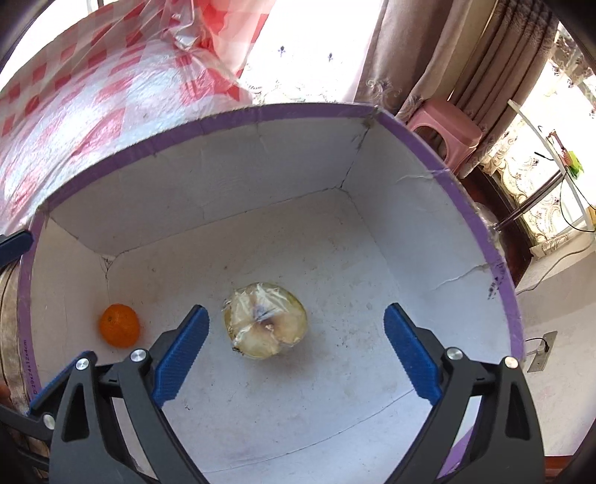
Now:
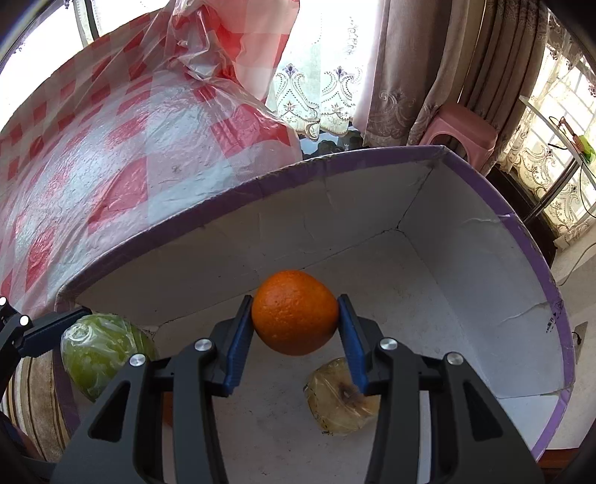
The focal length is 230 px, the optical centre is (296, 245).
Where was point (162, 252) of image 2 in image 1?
[121, 174]
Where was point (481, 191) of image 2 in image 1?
[415, 149]
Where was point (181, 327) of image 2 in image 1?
[134, 257]
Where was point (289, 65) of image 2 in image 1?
[282, 47]
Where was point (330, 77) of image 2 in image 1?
[321, 61]
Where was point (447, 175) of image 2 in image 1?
[382, 134]
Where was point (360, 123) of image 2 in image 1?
hidden
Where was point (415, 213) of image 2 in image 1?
[357, 173]
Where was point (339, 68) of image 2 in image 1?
[330, 54]
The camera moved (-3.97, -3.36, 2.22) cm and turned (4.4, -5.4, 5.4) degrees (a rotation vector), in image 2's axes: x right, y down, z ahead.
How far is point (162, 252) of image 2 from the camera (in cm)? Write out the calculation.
Match in image 1: (121, 174)
Lens distortion: too large to triangulate
Estimated depth ≈ 11.7 cm
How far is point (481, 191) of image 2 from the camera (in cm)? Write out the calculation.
Match in image 1: (415, 149)
Lens distortion: too large to triangulate
Estimated depth ≈ 13.0 cm
